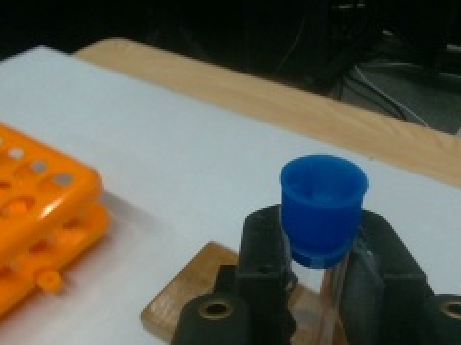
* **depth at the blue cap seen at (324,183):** 7.2 cm
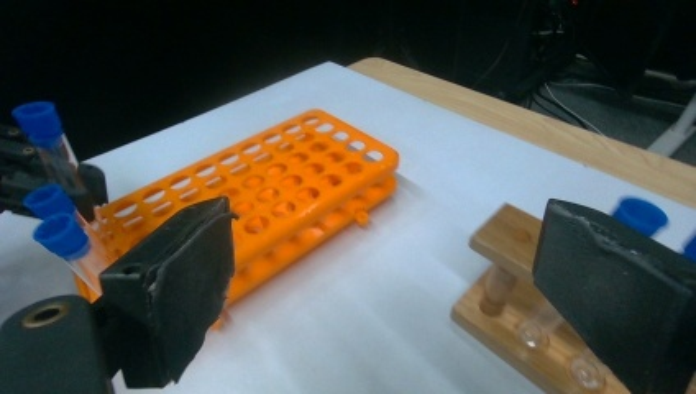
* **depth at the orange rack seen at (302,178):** 28.6 cm
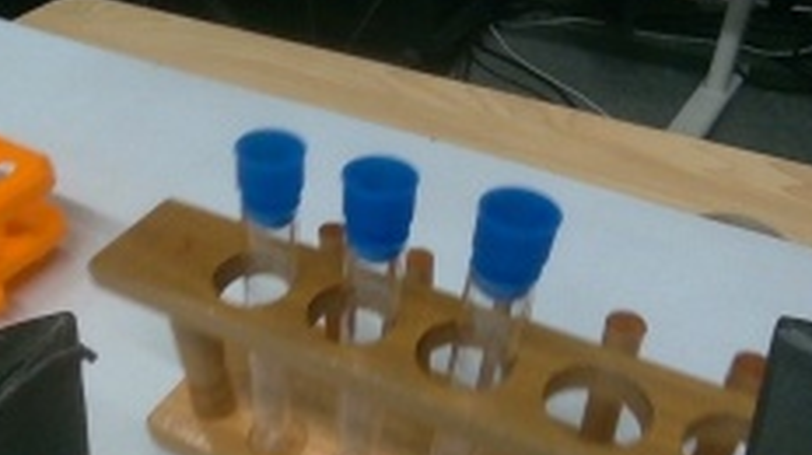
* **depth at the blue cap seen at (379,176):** 15.9 cm
